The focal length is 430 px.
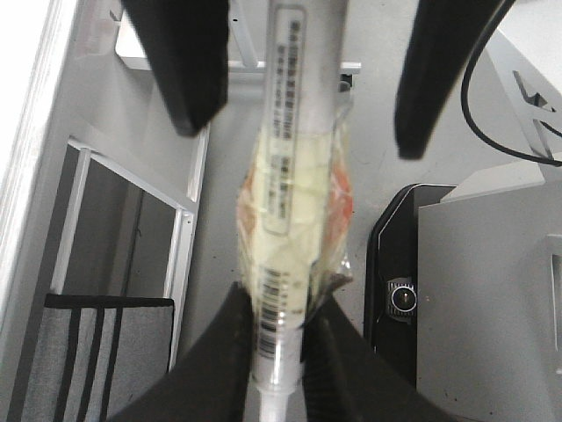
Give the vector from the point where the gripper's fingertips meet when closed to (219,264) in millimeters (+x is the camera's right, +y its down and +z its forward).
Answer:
(-151, 141, 948)

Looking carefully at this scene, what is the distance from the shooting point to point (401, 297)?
32.83 inches

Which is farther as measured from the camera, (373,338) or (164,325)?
(373,338)

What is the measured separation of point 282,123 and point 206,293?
101.5 centimetres

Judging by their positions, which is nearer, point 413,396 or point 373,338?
point 413,396

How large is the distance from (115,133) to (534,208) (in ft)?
1.611

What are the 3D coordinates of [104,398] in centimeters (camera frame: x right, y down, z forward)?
(-18.1, 21.0, 44.7)

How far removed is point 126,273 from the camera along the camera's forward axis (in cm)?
105.9

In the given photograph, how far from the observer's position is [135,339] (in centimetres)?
50.8

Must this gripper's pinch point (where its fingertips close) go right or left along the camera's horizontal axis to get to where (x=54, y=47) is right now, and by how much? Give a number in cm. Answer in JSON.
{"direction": "left", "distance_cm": 15.9}

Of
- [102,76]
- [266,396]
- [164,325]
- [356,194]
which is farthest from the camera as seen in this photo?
[356,194]

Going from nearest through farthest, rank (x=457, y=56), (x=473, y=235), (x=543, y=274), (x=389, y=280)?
(x=457, y=56)
(x=543, y=274)
(x=473, y=235)
(x=389, y=280)

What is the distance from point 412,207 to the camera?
0.919m

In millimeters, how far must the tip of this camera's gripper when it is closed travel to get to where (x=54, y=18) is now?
296

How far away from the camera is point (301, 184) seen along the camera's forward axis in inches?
3.40

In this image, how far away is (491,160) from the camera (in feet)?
3.505

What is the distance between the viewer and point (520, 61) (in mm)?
394

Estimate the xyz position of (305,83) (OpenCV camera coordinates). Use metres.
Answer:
(0.004, -0.020, 0.079)

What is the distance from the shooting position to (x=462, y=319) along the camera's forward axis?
657 mm

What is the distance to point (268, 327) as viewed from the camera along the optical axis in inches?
3.87

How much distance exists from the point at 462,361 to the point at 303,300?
64.7 cm

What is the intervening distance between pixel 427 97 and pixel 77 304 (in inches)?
15.94

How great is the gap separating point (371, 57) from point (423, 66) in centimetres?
118.4

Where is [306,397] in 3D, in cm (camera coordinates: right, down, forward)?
(0.6, 4.8, 10.3)

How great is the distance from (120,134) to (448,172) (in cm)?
84.1

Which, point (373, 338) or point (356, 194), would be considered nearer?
point (373, 338)

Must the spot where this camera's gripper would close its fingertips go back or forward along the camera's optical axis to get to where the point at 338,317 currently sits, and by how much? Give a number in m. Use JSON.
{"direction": "back", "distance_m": 0.022}
